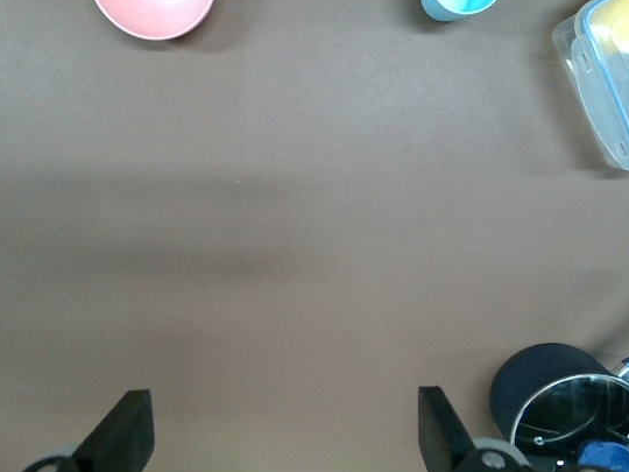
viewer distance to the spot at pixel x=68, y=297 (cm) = 59.3
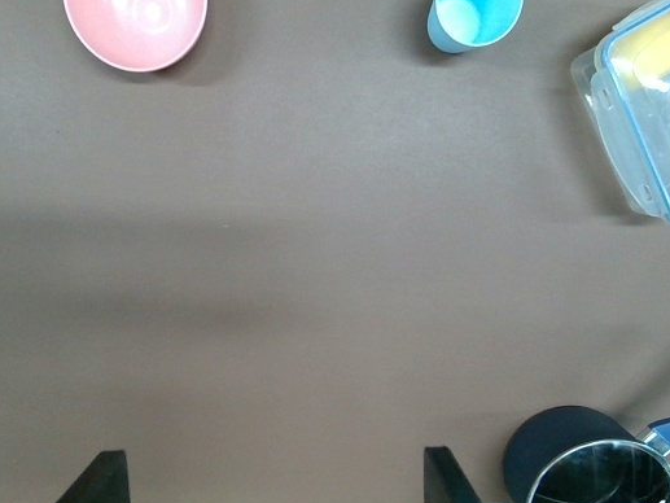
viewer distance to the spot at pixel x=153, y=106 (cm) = 53.0
